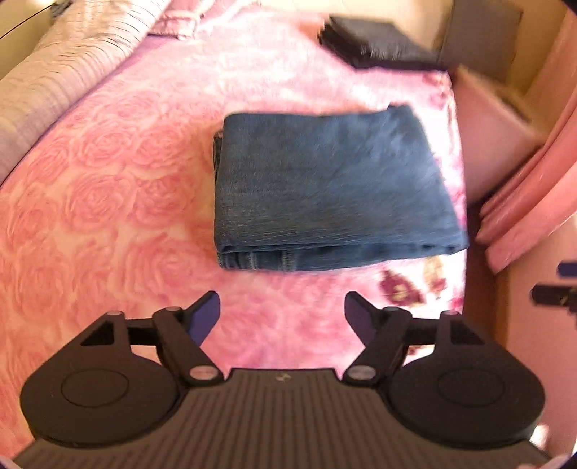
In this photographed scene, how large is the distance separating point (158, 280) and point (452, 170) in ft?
1.603

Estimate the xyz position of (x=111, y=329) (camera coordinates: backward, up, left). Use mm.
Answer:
(-81, -34, 67)

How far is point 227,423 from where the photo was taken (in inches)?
1.86

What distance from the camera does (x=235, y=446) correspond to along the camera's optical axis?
0.041 metres

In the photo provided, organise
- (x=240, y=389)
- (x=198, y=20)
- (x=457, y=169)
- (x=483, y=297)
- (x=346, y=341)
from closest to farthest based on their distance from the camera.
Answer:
(x=240, y=389) → (x=346, y=341) → (x=457, y=169) → (x=198, y=20) → (x=483, y=297)

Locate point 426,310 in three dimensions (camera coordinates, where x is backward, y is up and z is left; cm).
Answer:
(-28.6, -8.4, -16.6)

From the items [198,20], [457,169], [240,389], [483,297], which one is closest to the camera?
[240,389]

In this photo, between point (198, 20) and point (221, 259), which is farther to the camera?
point (198, 20)

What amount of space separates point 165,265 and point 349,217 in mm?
217

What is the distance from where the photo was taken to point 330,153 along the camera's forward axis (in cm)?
31.9

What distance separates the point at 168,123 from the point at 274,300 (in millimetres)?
359

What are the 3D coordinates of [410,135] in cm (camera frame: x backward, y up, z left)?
(-35.5, 15.8, -18.6)

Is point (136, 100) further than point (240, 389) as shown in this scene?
Yes

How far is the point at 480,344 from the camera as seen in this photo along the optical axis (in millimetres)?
71

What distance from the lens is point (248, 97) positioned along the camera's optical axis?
0.452 metres

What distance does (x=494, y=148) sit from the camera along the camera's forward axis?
73.5 cm

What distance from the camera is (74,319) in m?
0.246

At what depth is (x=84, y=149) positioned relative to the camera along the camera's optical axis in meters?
0.376

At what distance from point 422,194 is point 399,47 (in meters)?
0.513

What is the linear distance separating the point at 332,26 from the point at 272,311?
734 mm

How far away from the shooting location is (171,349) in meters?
0.070

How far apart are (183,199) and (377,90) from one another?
46.4 centimetres

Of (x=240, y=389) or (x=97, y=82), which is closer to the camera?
(x=240, y=389)
